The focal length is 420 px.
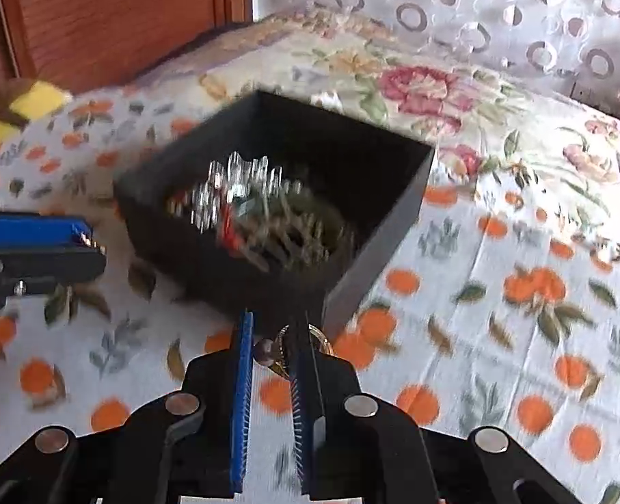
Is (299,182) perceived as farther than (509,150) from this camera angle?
No

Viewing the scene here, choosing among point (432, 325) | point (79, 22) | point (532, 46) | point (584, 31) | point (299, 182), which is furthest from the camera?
point (532, 46)

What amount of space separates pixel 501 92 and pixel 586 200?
44.1 cm

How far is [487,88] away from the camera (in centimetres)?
103.0

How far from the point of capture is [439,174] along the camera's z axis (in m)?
0.74

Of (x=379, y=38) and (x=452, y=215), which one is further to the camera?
(x=379, y=38)

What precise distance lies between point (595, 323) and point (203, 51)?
1033mm

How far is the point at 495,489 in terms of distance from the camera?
0.195 ft

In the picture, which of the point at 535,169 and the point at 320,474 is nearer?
the point at 320,474

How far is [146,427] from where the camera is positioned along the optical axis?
71 mm

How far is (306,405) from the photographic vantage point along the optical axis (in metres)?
0.09

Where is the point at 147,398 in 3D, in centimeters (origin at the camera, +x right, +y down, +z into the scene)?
(-7.4, 6.9, 17.7)

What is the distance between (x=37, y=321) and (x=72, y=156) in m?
0.17

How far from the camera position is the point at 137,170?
0.668 ft

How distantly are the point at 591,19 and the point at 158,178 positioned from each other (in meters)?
2.00

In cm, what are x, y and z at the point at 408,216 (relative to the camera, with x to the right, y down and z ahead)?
(5.5, -1.9, 22.9)

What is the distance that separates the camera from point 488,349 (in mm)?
203

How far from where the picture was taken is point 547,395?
0.18 metres

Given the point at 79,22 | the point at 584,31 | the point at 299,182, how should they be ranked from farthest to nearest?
the point at 584,31
the point at 79,22
the point at 299,182

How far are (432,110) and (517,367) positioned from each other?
0.85m

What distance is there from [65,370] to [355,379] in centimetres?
16.0

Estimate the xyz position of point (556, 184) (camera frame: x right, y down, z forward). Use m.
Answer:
(0.515, -0.129, 0.761)

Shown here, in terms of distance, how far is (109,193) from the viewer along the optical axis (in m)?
0.27
